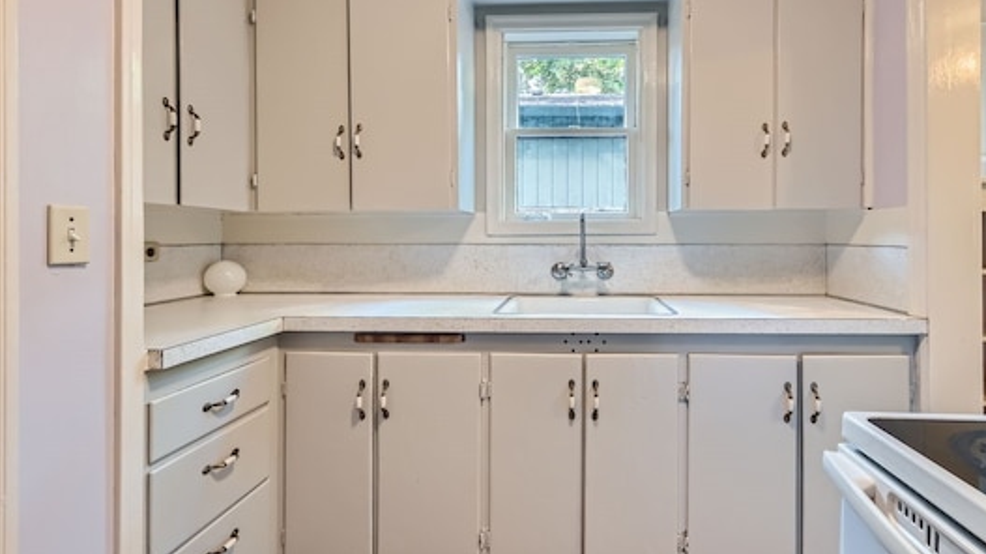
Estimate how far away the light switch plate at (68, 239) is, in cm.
101.3
